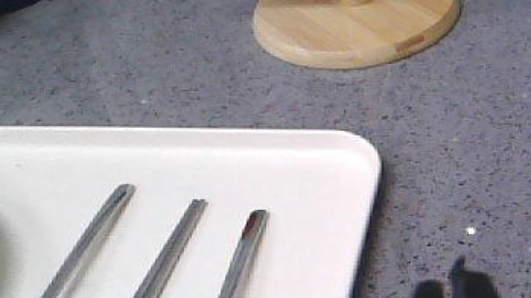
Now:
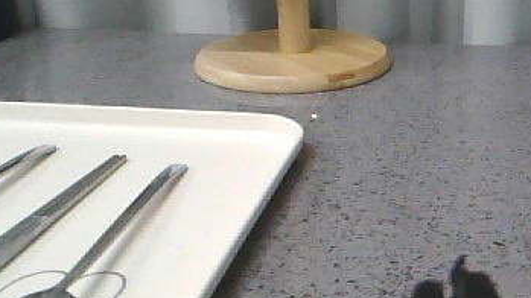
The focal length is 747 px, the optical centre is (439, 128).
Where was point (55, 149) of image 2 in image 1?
[133, 190]
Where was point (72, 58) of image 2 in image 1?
[126, 21]
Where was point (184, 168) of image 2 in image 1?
[266, 215]
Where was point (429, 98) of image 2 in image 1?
[507, 65]
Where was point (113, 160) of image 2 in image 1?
[193, 208]
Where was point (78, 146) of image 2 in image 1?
[155, 182]
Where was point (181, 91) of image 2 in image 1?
[246, 71]
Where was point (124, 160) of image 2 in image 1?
[203, 205]
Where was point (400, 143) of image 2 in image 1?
[482, 153]
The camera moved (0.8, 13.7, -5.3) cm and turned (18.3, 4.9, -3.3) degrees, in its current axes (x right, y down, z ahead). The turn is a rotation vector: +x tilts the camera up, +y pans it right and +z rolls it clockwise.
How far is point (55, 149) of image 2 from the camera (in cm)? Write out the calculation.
Same point in image 1: (133, 190)
Lens distortion: small
With the camera's turn undone = (133, 190) rotated by (-18.3, -4.9, 3.3) degrees = (15, 431)
Shift in y = 431 - 149 = 282 px
Pixels from centre = 431 - 128 = 303 px
Depth = (focal length * move down - pixels from centre * move ahead) / shift = (747 * 13.7 - 303 * (-5.3)) / 282 = (10233.9 - (-1605.9)) / 282 = 11839.8 / 282 = 42.0 cm
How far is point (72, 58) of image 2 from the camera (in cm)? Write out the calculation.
Same point in image 1: (126, 21)
Lens distortion: small
With the camera's turn undone = (126, 21) rotated by (-18.3, -4.9, 3.3) degrees = (47, 242)
Shift in y = 242 - 58 = 184 px
Pixels from centre = 242 - 128 = 114 px
Depth = (focal length * move down - pixels from centre * move ahead) / shift = (747 * 13.7 - 114 * (-5.3)) / 184 = (10233.9 - (-604.2)) / 184 = 10838.1 / 184 = 58.9 cm
